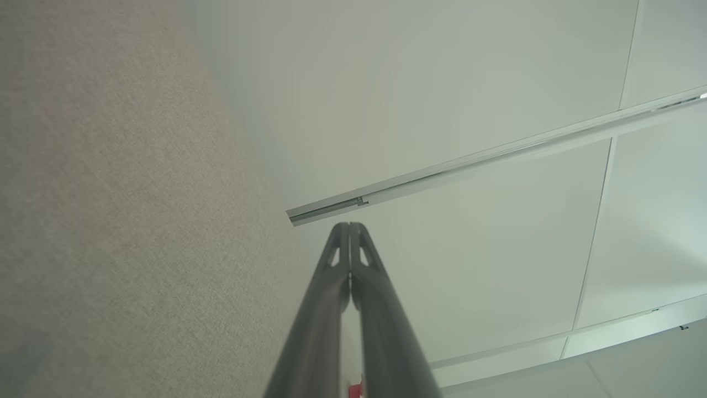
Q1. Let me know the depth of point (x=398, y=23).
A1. Around 556 mm.

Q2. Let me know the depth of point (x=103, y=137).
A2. Around 171 mm.

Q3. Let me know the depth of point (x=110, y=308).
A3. Around 149 mm.

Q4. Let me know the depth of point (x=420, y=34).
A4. Around 568 mm.

